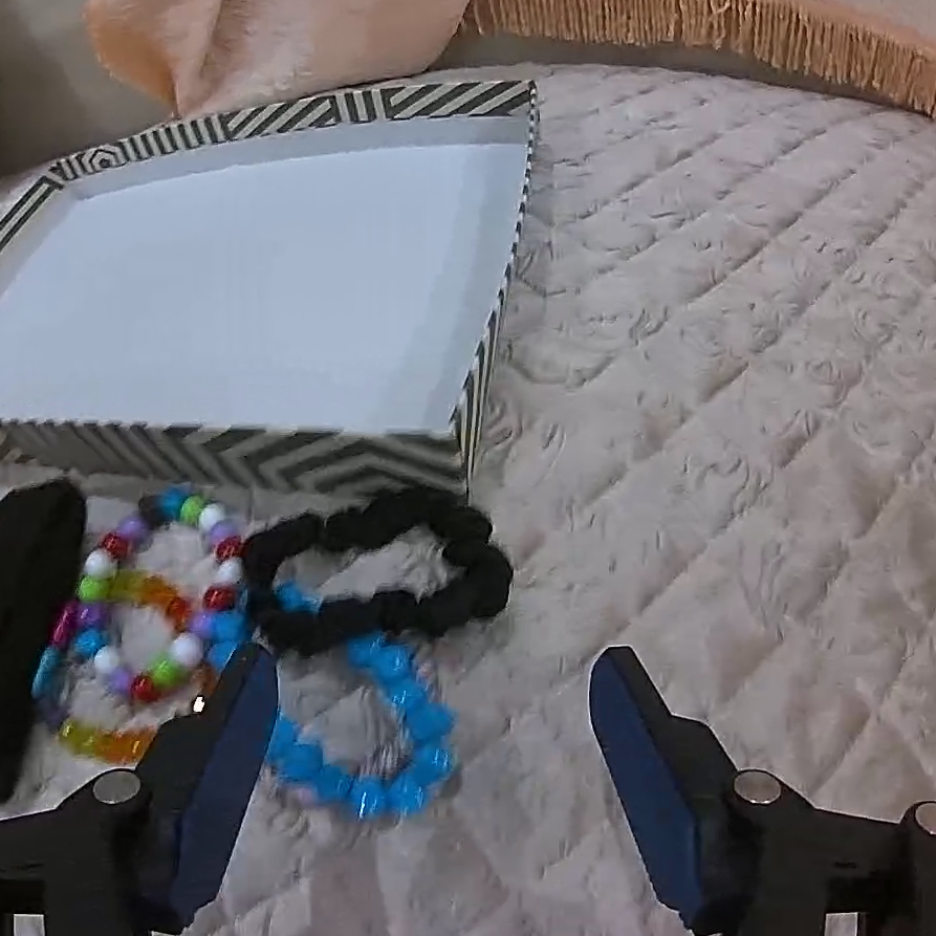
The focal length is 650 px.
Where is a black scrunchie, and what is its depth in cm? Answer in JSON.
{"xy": [383, 520], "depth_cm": 18.7}
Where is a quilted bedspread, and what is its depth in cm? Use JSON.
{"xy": [825, 435], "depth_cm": 18.0}
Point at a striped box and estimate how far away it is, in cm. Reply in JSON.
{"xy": [260, 458], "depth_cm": 18.9}
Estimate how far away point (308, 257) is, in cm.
27.5
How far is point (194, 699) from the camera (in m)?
0.169
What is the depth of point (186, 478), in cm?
21.4
